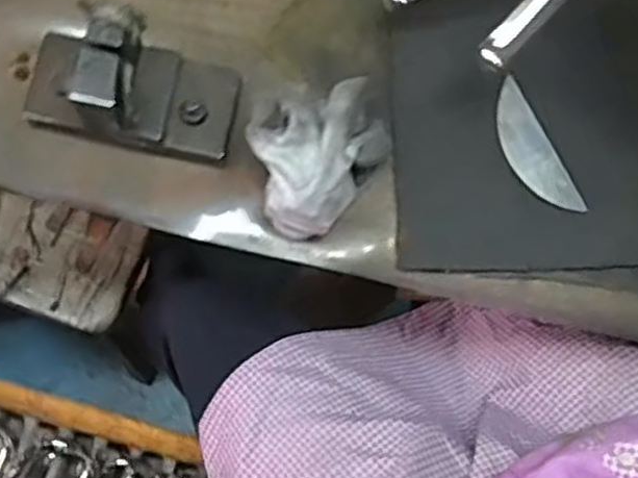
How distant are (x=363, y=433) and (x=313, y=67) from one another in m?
0.266

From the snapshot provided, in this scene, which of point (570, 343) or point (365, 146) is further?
point (570, 343)

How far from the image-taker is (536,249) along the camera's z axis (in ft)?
1.702

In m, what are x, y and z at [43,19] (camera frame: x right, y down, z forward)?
(-0.191, -0.152, 0.540)

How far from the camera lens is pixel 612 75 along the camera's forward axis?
0.565m

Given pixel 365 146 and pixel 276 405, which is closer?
pixel 365 146

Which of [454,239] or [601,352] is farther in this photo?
[601,352]

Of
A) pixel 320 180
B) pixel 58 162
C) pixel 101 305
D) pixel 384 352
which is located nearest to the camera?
pixel 320 180

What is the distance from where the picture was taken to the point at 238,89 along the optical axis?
0.518 m

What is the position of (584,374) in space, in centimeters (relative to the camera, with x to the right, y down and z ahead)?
(20.6, 10.5, 60.3)

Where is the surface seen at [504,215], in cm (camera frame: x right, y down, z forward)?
(12.2, -1.5, 52.0)

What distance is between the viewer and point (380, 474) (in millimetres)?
539

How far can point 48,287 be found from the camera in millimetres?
890

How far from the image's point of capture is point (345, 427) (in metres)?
0.576

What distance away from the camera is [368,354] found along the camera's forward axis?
65.6 cm

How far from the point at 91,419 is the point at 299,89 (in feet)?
1.272

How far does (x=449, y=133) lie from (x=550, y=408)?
9.28 inches

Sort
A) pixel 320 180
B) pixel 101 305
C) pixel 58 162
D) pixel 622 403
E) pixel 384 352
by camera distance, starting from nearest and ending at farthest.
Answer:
pixel 320 180 → pixel 58 162 → pixel 622 403 → pixel 384 352 → pixel 101 305

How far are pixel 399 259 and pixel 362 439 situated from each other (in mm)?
143

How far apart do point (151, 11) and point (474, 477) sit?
0.395 m

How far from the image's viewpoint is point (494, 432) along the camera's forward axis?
0.584 metres

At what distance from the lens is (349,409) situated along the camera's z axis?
589 mm

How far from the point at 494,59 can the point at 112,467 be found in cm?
50.3
